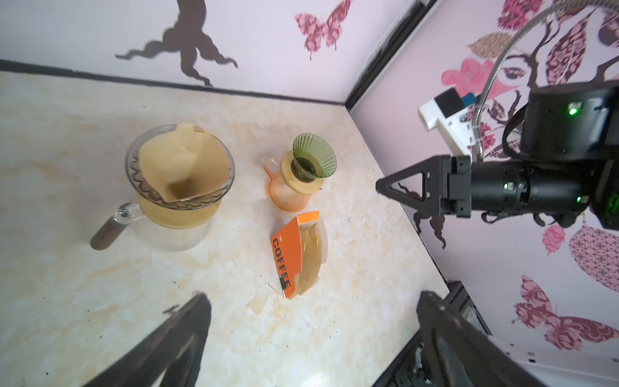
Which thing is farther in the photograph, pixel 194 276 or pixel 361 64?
pixel 361 64

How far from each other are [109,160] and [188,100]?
21.3 centimetres

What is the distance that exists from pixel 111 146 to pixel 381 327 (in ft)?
2.095

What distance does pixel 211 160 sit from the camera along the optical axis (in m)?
0.287

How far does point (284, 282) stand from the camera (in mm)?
411

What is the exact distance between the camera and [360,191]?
0.671 meters

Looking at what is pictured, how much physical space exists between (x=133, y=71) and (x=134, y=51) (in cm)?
4.2

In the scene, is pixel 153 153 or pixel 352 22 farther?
pixel 352 22

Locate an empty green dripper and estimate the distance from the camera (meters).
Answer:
[314, 160], 0.464 meters

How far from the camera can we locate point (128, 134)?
410 mm

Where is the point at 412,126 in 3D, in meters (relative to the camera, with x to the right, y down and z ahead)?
(0.346, -0.189, 0.755)

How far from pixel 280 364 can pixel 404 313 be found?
0.329m

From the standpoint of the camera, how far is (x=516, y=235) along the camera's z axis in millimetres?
579

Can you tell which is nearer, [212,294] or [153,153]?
[153,153]

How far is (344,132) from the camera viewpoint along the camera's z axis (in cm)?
78.6

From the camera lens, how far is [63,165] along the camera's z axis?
0.340m

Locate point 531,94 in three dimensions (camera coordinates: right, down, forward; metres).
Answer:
(0.221, -0.085, 0.218)

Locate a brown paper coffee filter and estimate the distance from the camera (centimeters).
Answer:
(181, 163), 28.1 centimeters

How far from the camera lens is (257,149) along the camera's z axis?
1.804ft

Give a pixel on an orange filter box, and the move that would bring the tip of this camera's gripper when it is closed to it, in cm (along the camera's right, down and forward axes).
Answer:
[298,255], offset (-2.4, 6.2, 27.3)
